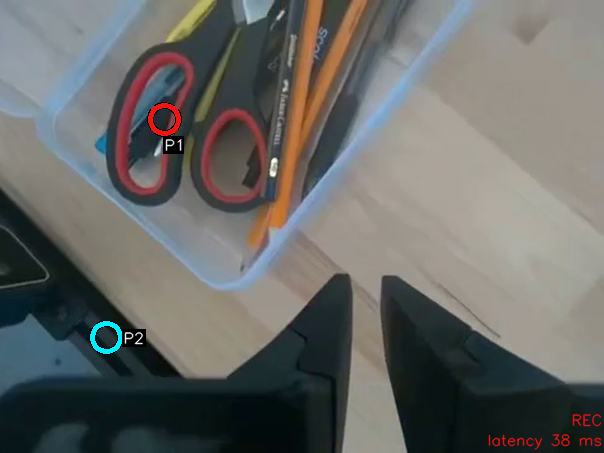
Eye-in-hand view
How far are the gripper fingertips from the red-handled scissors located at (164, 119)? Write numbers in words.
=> Fifteen centimetres.
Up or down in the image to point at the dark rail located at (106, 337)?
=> Down.
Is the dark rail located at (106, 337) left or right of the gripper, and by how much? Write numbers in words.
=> Left twelve centimetres.
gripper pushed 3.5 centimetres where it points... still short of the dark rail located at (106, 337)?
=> Yes.
